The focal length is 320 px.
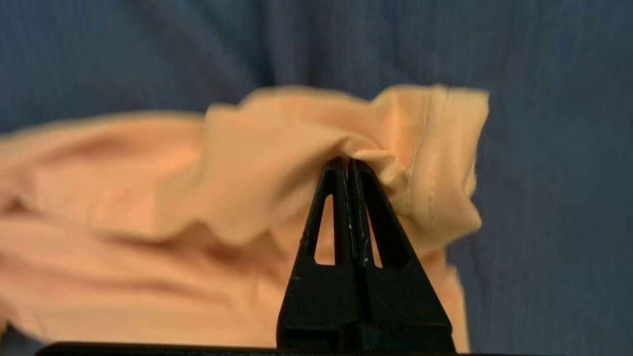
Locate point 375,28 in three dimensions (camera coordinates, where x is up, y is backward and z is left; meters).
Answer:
(0.067, -0.141, -0.025)

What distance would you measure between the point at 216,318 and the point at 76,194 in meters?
0.09

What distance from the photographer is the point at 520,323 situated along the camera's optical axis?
17.0 cm

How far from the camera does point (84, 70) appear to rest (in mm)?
167

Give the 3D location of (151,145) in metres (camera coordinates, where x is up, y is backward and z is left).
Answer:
(0.016, -0.155, 0.083)

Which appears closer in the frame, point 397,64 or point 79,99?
point 397,64

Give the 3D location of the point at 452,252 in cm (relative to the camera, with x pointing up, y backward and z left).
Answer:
(-3.9, -16.9, -7.1)

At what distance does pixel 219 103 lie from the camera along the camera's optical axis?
0.518 ft

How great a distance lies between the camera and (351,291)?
7.6 centimetres

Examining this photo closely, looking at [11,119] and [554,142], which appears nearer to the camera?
[554,142]

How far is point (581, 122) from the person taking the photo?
14.1 centimetres

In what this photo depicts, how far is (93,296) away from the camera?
0.535ft

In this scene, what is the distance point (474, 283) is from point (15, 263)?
246mm

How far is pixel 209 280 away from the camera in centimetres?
15.6

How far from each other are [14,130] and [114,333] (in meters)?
0.14

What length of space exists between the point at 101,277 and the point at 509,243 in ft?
0.69

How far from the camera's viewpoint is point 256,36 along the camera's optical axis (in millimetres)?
145

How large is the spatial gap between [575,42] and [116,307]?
0.25 metres

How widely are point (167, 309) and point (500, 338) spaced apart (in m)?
0.18

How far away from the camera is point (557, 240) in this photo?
15.5cm
